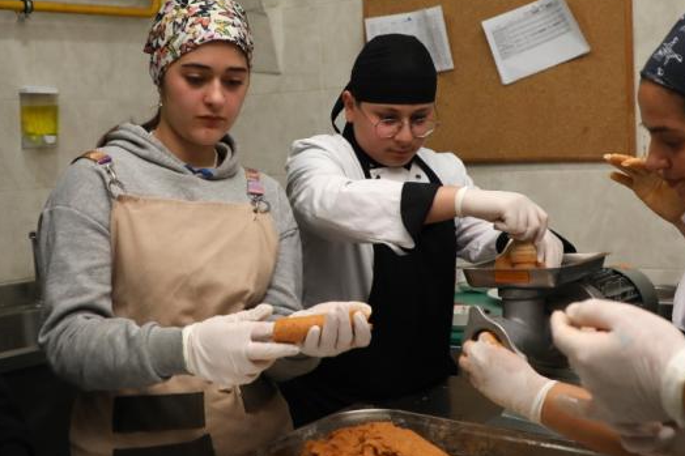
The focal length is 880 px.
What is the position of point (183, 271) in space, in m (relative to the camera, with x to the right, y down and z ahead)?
(-0.34, 0.09, 1.88)

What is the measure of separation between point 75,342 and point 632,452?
3.36ft

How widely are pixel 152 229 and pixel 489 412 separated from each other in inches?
34.6

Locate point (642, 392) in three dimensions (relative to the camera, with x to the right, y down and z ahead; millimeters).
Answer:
(407, 222, 1226)

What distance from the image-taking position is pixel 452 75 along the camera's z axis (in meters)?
3.71

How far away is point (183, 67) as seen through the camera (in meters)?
1.96

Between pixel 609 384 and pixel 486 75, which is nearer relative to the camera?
pixel 609 384

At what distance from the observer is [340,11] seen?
398 centimetres

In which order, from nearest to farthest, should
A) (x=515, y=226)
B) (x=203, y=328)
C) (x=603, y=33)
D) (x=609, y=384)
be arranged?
(x=609, y=384)
(x=203, y=328)
(x=515, y=226)
(x=603, y=33)

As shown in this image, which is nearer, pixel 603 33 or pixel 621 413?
pixel 621 413

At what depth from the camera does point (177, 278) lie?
1.88 metres

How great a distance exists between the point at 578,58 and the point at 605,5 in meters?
0.22

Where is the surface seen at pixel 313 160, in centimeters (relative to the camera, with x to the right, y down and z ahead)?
(-8, -19, 239)

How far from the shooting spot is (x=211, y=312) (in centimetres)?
190

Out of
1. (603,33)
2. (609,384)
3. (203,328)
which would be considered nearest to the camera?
(609,384)

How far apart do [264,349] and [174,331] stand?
187 millimetres

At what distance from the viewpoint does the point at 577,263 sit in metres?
2.13

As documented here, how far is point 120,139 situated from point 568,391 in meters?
1.11

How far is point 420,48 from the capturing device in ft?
7.93

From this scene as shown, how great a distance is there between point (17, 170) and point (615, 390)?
2907 mm

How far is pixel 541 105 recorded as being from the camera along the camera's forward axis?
11.6 feet

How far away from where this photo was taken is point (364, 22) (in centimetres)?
390

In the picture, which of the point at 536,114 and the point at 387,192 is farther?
the point at 536,114
